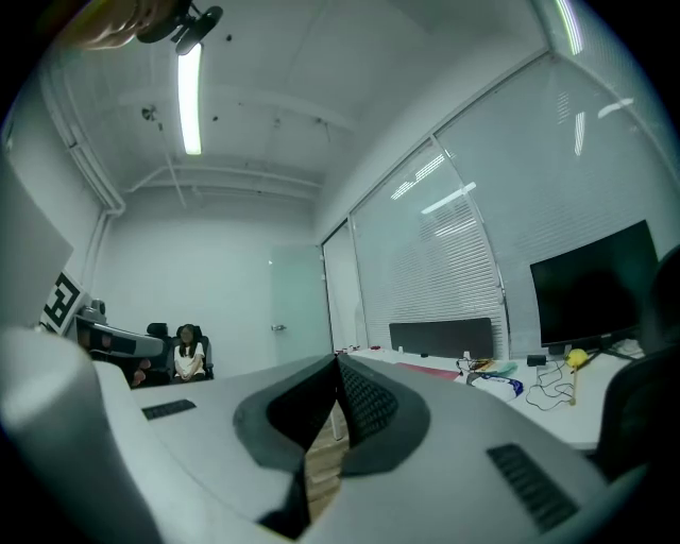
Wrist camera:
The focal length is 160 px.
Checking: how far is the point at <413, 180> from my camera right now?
roughly 113.3 centimetres
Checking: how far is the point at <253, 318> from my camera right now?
roughly 206.1 centimetres
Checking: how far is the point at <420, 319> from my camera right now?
roughly 109.4 centimetres
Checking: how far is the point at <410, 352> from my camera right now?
roughly 109.5 centimetres
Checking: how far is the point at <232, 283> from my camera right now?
roughly 204.1 centimetres
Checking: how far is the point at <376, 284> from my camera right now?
roughly 151.9 centimetres
